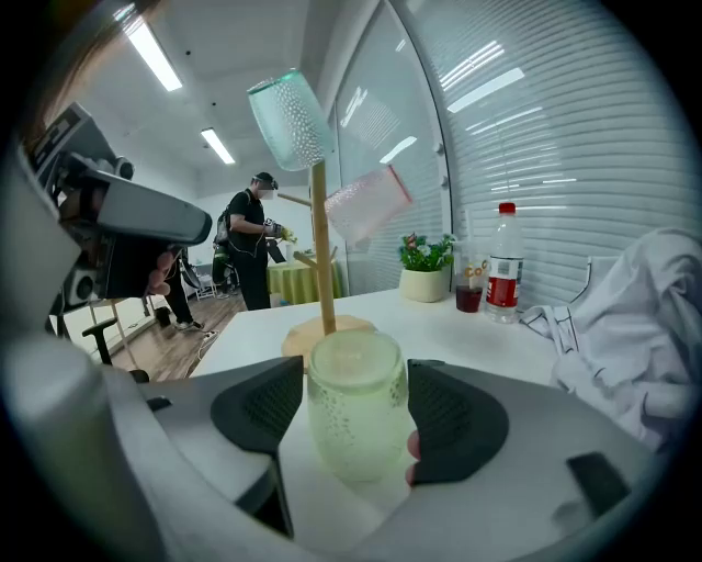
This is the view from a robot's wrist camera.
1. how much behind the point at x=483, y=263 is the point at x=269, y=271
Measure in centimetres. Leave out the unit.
129.3
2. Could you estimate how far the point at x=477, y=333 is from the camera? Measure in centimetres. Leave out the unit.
24.8
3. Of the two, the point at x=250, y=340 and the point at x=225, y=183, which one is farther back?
point at x=225, y=183
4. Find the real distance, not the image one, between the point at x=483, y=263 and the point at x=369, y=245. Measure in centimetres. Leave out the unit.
78.6
